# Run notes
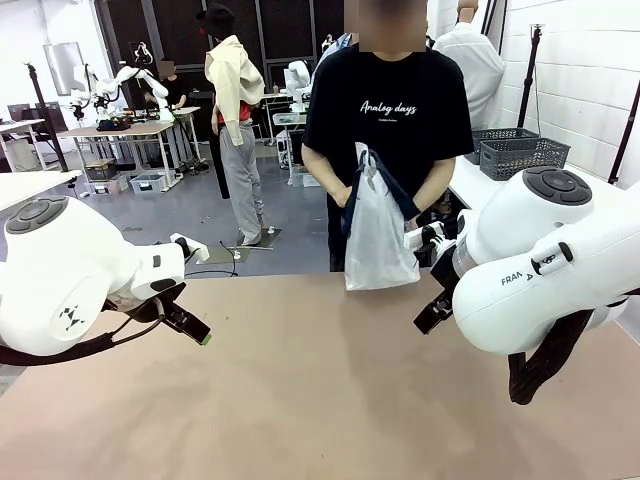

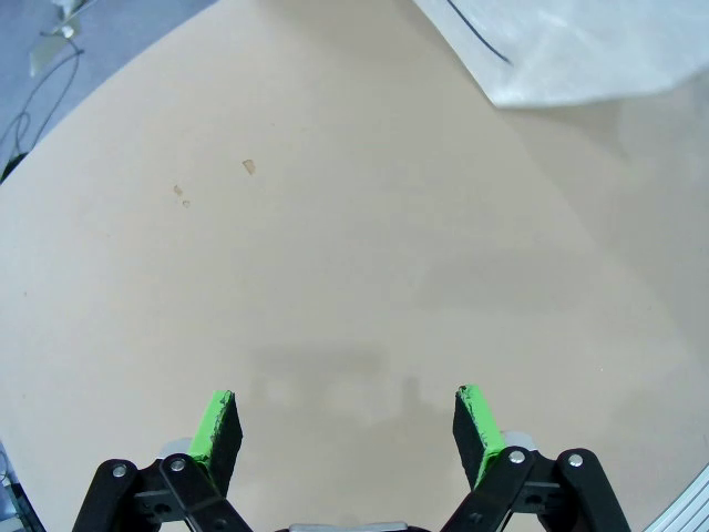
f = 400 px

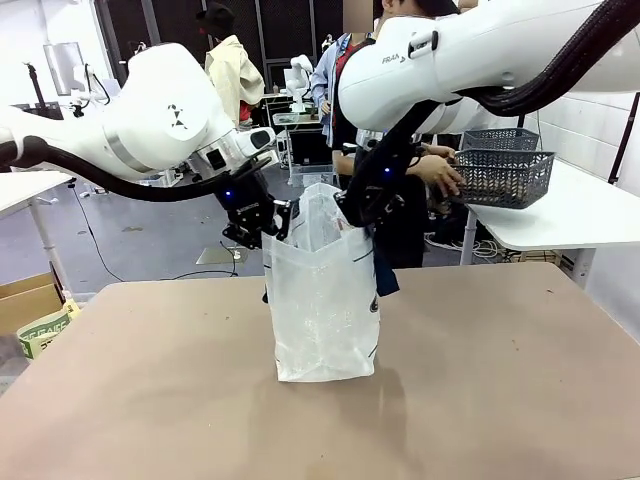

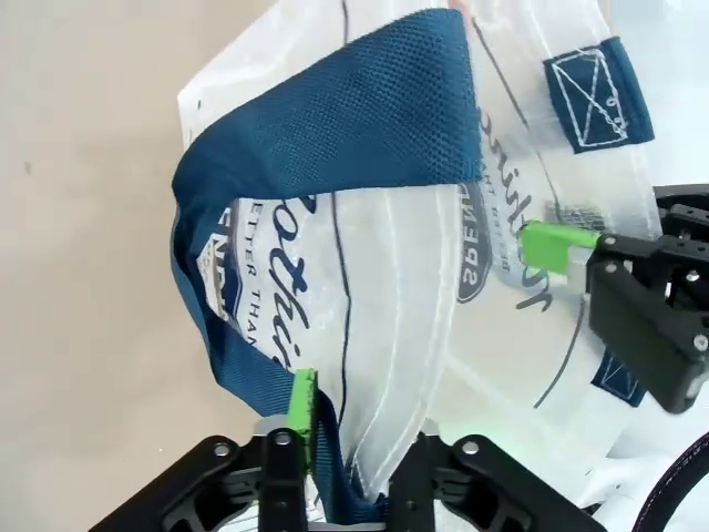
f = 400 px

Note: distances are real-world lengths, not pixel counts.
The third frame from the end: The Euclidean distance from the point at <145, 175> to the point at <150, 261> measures 77 millimetres.
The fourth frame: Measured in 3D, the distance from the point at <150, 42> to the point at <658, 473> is 930 millimetres.
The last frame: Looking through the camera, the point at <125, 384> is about 346 millimetres away.
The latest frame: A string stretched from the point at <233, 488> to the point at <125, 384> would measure 330 millimetres.
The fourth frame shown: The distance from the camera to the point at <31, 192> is 268 millimetres.
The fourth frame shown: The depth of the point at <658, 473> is 508 millimetres.
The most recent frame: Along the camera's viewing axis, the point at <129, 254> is 326 millimetres out.
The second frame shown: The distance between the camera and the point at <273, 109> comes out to 301 millimetres.
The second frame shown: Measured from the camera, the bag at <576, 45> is 293 millimetres away.
